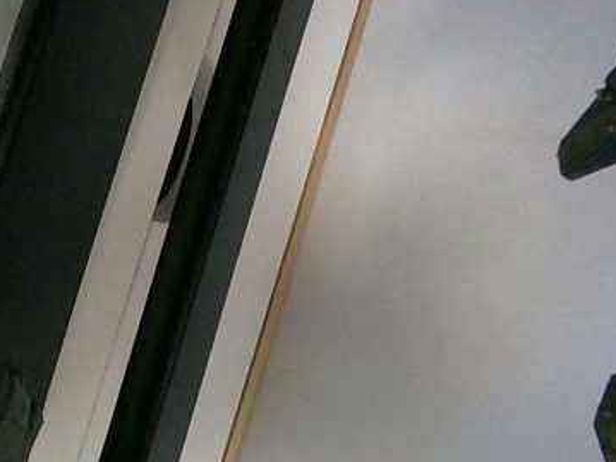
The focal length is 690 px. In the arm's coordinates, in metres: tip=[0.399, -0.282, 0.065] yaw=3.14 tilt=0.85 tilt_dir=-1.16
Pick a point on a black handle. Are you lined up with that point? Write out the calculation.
Black handle: pixel (210, 224)
Going straight down, the gripper lands at: (445, 416)
Gap right in the picture ≈ -0.007 m
Gap up in the picture ≈ 0.021 m
Picture right, in the arm's axes = (cos(yaw), sin(yaw)) = (cos(3.14), sin(3.14)) = (-1.000, 0.002)
Picture up, in the arm's axes = (-sin(yaw), cos(yaw)) = (-0.002, -1.000)
Move = gap right × picture right + gap up × picture up = -0.007 × (-1.000, 0.002) + 0.021 × (-0.002, -1.000) = (0.007, -0.021) m
Goal = tip + move = (0.399, -0.282) + (0.007, -0.021) = (0.406, -0.303) m
Distance to move = √(0.007² + (-0.021)²) = 0.022 m
Lined up (within 0.02 m)? 0.022 ≥ 0.02, so no
